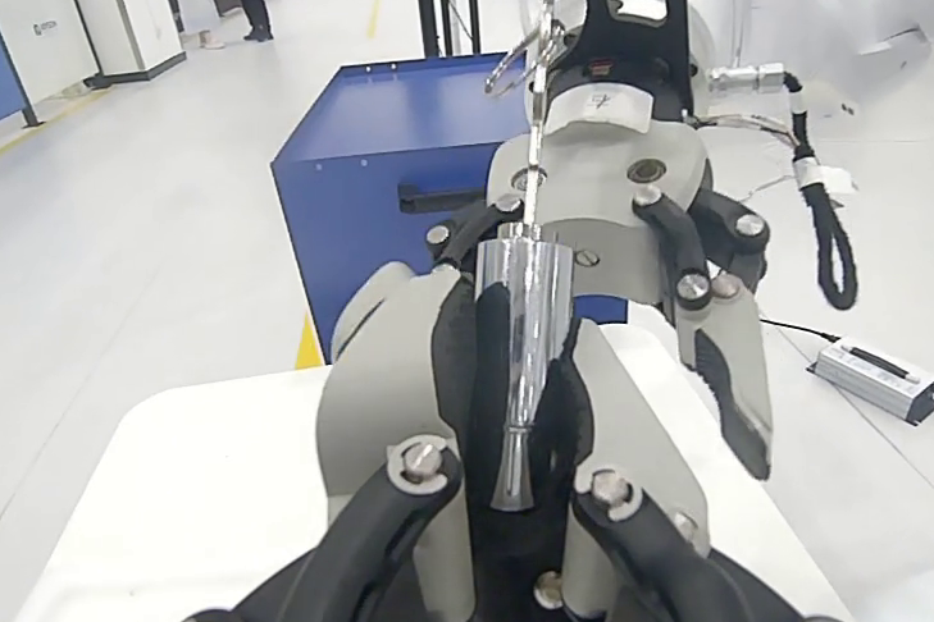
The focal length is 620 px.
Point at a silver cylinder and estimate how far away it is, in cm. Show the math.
Pixel: (533, 268)
Edges: (519, 509), (526, 234)
Apparent span = sqrt((526 - 519)**2 + (509 - 234)**2) = 275 px
Real span ~ 4.9 cm
Distance from the camera = focal length * real span / apparent span = 620 * 4.9 / 275 = 11.0 cm
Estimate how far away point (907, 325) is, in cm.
181.1
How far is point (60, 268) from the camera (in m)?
2.447
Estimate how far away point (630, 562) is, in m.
0.080
